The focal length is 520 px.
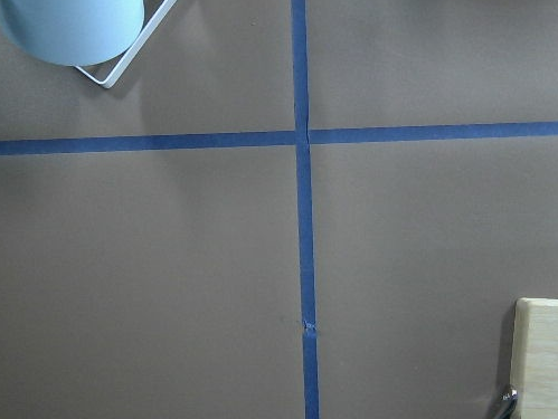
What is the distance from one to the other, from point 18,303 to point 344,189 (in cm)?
24.1

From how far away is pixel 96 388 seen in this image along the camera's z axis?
14.05 inches

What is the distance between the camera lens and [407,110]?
36.8 cm

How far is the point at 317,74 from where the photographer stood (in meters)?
0.365

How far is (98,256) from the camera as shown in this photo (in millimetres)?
357

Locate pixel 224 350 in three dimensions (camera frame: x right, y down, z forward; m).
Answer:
(-0.039, 0.099, 0.362)

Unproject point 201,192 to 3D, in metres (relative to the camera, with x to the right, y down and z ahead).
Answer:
(-0.054, -0.012, 0.361)

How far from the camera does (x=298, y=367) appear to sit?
36.4 cm

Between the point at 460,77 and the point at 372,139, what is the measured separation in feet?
0.243

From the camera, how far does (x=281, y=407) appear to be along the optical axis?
0.364m

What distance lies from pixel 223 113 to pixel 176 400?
0.669 feet

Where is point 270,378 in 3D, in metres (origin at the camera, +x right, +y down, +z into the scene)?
(-0.006, 0.119, 0.363)

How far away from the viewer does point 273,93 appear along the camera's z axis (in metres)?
0.363

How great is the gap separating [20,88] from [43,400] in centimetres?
21.8

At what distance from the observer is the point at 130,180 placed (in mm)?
358

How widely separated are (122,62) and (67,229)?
121 mm

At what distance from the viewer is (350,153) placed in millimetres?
366

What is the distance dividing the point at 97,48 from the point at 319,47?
0.160 meters
